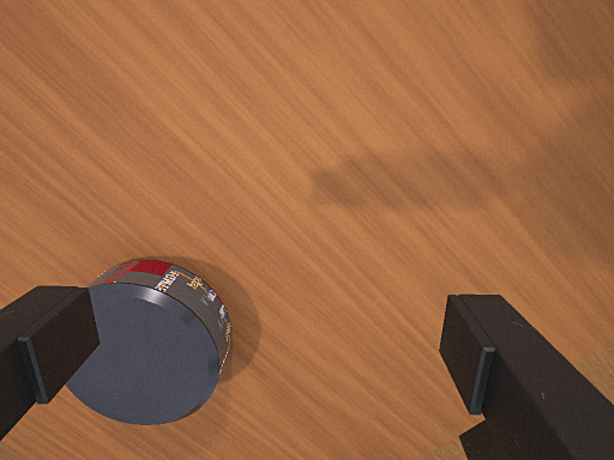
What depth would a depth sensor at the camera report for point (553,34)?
15.9 cm.
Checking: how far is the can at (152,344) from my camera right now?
17.9 cm.
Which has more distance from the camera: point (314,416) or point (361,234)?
Point (314,416).
